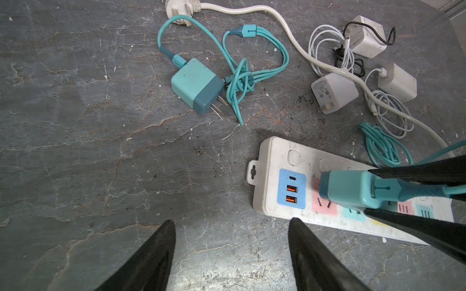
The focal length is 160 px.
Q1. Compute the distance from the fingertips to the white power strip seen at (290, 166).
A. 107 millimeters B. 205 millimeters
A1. A.

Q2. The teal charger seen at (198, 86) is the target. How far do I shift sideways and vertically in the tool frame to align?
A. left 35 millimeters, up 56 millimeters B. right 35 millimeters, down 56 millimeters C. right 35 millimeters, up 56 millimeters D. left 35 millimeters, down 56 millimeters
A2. A.

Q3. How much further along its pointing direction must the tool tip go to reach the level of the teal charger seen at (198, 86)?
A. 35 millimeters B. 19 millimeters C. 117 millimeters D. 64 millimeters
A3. C.

